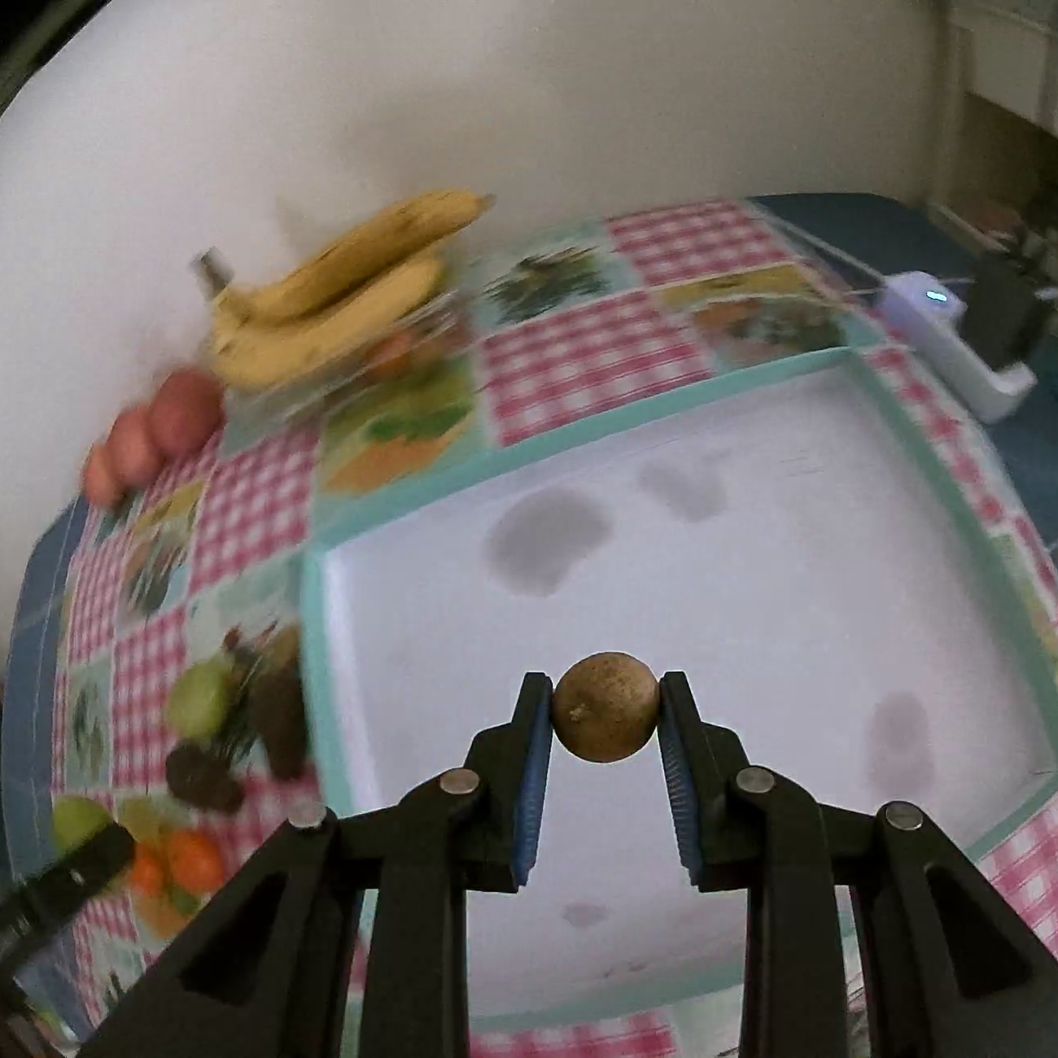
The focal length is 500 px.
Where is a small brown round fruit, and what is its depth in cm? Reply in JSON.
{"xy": [608, 696], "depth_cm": 10.3}
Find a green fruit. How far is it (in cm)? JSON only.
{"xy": [201, 692], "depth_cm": 19.8}
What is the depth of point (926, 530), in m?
0.200
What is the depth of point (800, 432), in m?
0.231
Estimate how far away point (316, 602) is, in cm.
20.9
